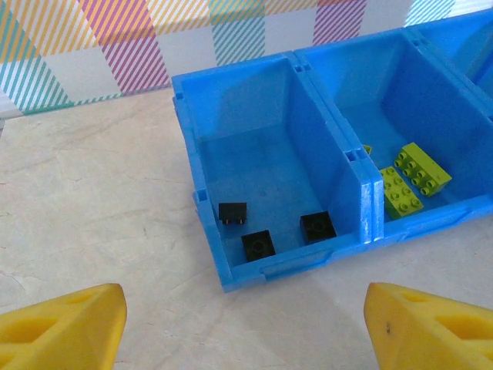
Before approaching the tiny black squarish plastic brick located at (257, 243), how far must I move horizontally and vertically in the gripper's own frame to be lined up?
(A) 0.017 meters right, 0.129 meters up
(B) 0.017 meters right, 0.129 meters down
(B)
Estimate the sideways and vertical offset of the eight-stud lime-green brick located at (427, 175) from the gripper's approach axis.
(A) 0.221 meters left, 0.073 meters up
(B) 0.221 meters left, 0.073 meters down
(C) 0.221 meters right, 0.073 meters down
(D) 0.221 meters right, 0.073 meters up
(C)
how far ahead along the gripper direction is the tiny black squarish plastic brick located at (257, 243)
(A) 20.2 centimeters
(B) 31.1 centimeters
(A)
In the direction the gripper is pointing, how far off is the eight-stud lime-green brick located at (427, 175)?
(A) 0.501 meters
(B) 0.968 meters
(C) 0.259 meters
(C)
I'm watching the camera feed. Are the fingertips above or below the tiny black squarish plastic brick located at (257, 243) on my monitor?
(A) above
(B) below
(B)
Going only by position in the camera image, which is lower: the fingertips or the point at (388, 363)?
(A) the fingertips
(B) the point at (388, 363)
(B)
